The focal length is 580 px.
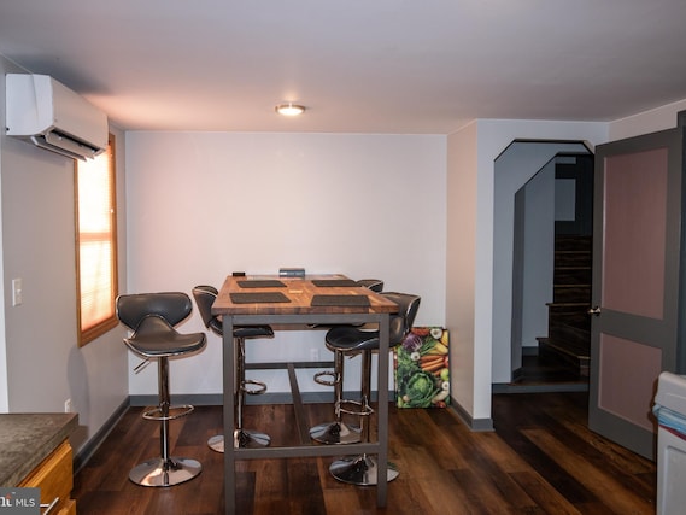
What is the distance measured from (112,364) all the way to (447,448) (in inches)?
103

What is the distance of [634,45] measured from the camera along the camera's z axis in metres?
2.60

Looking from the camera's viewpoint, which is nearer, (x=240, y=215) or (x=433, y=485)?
(x=433, y=485)

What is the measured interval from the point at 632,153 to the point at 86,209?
3.79 m

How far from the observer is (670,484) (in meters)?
2.18

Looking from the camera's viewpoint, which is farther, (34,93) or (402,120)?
(402,120)

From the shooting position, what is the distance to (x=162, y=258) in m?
4.99

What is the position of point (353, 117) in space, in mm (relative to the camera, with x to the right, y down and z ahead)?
(81, -1046, 4336)

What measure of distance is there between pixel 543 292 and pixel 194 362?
158 inches

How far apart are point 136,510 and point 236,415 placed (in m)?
1.23

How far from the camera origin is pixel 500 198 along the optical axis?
5267 mm

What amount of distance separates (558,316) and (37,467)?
19.8 feet

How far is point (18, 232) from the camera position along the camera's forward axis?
2.90m

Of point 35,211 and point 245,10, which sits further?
point 35,211

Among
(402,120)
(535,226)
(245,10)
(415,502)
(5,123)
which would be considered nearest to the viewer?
(245,10)

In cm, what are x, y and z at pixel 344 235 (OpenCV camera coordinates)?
(1, -19, 514)

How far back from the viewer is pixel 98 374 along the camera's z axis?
4154 millimetres

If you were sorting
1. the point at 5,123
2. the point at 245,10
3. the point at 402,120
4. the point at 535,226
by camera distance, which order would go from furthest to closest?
1. the point at 535,226
2. the point at 402,120
3. the point at 5,123
4. the point at 245,10

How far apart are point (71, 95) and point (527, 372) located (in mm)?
4822

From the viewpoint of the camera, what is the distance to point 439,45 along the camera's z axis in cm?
260

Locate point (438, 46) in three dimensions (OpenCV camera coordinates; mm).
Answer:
(430, -952, 2618)

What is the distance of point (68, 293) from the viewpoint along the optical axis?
11.7 ft

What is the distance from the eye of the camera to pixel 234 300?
308 centimetres
